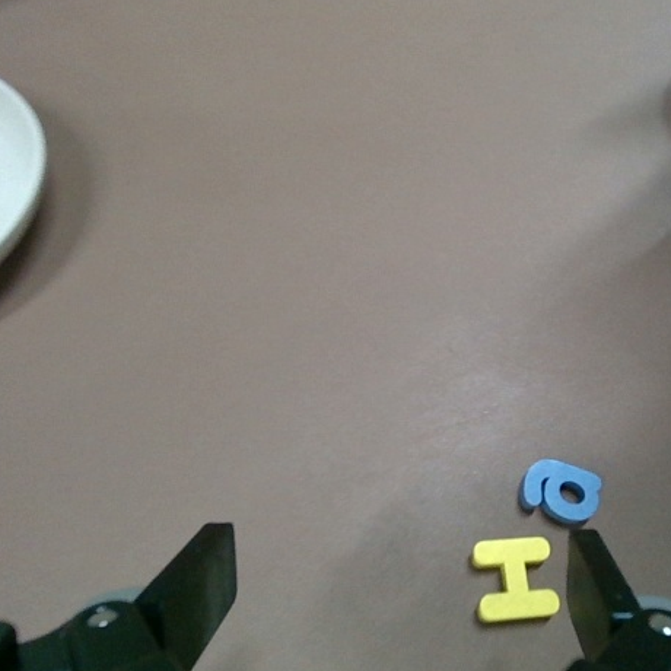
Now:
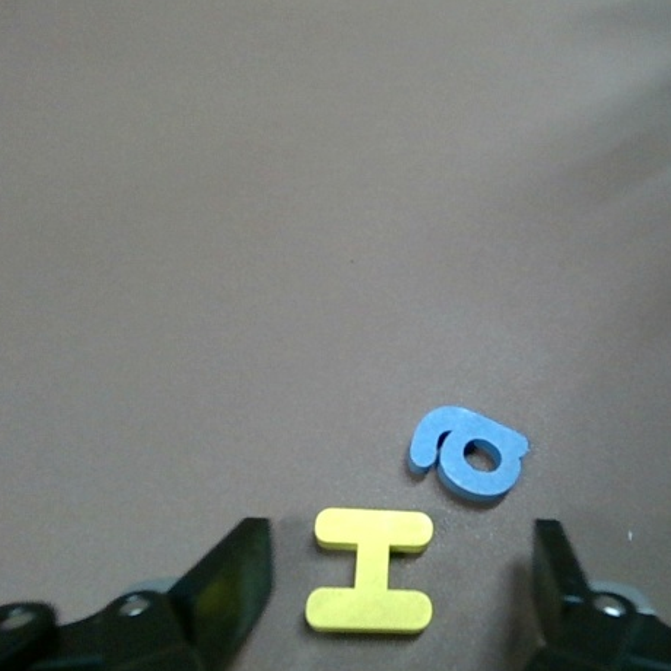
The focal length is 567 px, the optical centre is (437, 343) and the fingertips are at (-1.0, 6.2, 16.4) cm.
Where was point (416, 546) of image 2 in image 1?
[541, 560]
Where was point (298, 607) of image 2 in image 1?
[469, 609]
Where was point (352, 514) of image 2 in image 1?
[497, 543]
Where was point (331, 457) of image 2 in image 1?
[469, 502]
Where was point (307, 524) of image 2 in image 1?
[461, 551]
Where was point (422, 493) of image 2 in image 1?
[533, 522]
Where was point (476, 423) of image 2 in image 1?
[564, 470]
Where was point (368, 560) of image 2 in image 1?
[513, 573]
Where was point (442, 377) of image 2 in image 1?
[533, 436]
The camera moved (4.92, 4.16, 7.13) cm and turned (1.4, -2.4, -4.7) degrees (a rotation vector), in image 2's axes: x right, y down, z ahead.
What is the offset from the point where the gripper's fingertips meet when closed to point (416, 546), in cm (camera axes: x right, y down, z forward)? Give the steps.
In image 1: (541, 560)
Lens distortion: small
Without the rotation = (541, 560) rotated by (-1.4, 2.4, 4.7) degrees = (548, 587)
Parallax in x = 548 − 416 = 132 px
Pixels from centre = 548 − 437 = 111 px
Depth = (focal length × move right − pixels from centre × move ahead) / parallax = (567 × 4.92 − 111 × 7.13) / 132 = (2789.64 − 791.43) / 132 = 1998.21 / 132 = 15.1 cm
Right of the camera = (x − centre x) × depth / focal length = (416 − 437) × 15.1 / 567 = -0.6 cm
Down from the camera = (y − centre y) × depth / focal length = (546 − 343) × 15.1 / 567 = 5.4 cm
From the fingertips = (right, down, depth) − fingertips = (-0.6, 5.4, 15.1) − (-1.0, 6.2, 16.4) = (0.4, -0.8, -1.3) cm
Would closing now pinch that exact spot? yes
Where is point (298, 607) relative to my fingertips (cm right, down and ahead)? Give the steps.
In image 1: (469, 609)
Lens distortion: small
Without the rotation = (469, 609) rotated by (-1.4, 2.4, 4.7) degrees = (471, 630)
Parallax in x = 471 − 298 = 173 px
Pixels from centre = 471 − 437 = 34 px
Depth = (focal length × move right − pixels from centre × move ahead) / parallax = (567 × 4.92 − 34 × 7.13) / 173 = (2789.64 − 242.42) / 173 = 2547.22 / 173 = 14.7 cm
Right of the camera = (x − centre x) × depth / focal length = (298 − 437) × 14.7 / 567 = -3.6 cm
Down from the camera = (y − centre y) × depth / focal length = (607 − 343) × 14.7 / 567 = 6.8 cm
From the fingertips = (right, down, depth) − fingertips = (-3.6, 6.8, 14.7) − (-1.0, 6.2, 16.4) = (-2.6, 0.6, -1.7) cm
Would closing now pinch that exact spot? maybe
